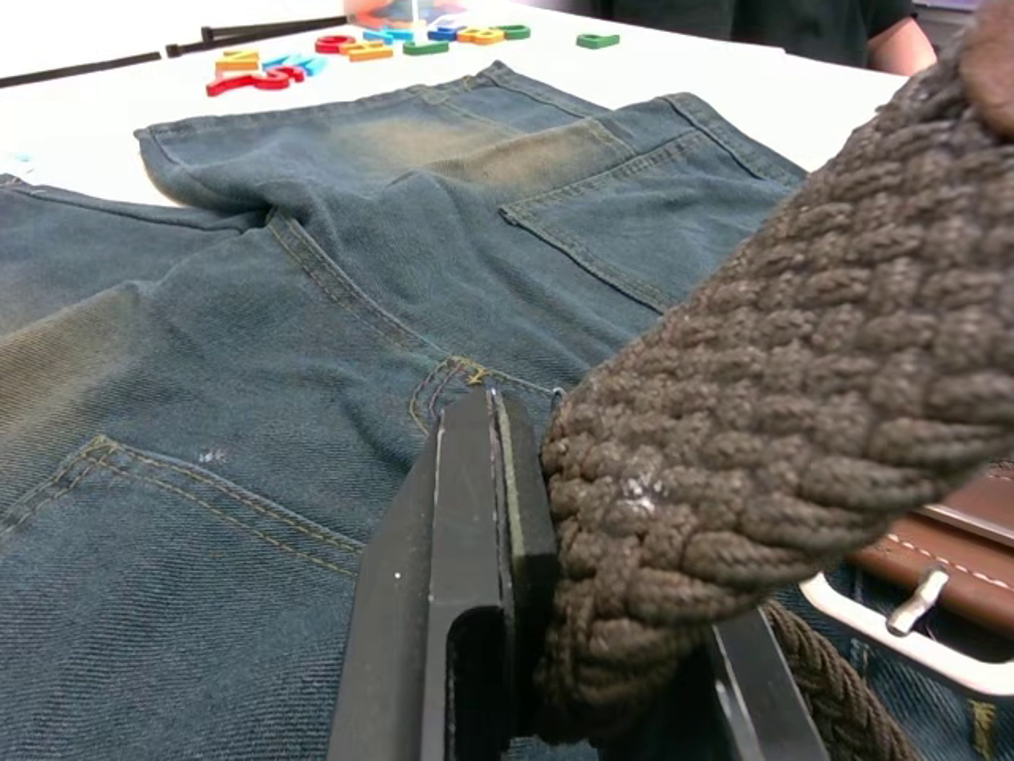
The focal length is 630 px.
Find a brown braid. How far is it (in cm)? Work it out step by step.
Position in the image: (759, 398)
Edge pixels: (710, 276), (923, 504)
Size in the image = √((923 - 710)² + (504 - 276)²) = 312 px
Actual size ≈ 2.9 cm
Depth = focal length × actual size / size in the image = 630 × 2.9 / 312 = 5.9 cm
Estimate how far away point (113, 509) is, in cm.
16.5
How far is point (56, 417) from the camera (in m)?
0.191
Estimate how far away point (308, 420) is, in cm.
19.2
